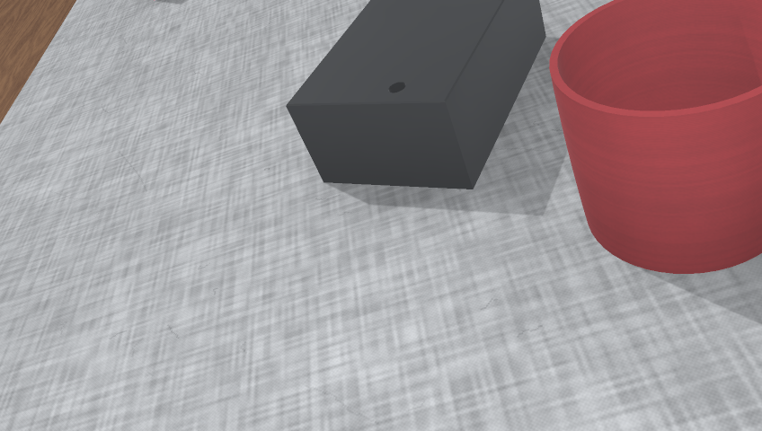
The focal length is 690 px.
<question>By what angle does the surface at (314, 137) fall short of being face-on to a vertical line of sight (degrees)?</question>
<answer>90°</answer>
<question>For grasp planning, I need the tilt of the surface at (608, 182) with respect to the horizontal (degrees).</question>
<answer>88°</answer>
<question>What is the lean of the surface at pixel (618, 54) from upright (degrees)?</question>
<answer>2°</answer>
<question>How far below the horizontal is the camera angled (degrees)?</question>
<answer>39°</answer>
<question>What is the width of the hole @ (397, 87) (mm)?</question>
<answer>6 millimeters</answer>
